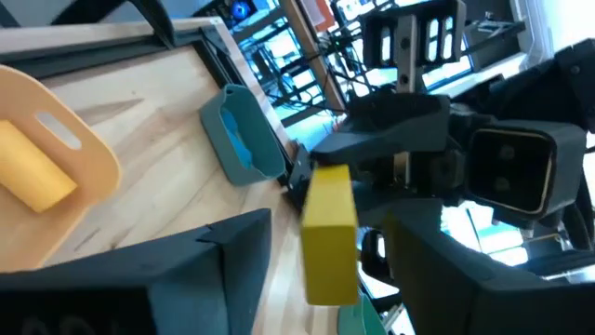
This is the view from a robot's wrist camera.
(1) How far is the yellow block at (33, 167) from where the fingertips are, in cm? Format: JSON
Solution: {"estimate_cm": 20.8}
